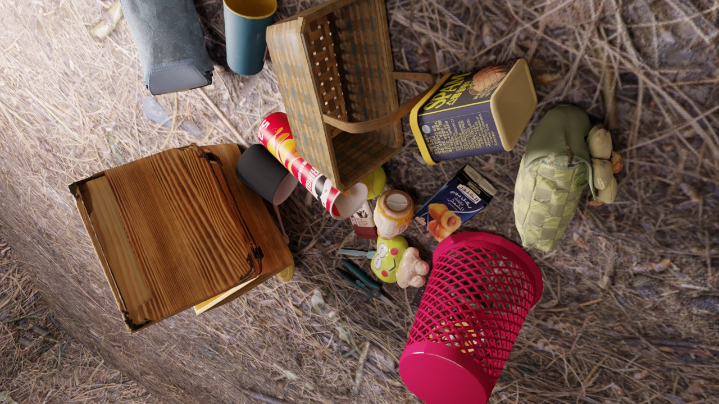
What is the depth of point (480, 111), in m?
0.582
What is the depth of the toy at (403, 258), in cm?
91.5
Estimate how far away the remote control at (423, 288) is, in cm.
95.3
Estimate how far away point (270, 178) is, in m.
0.933
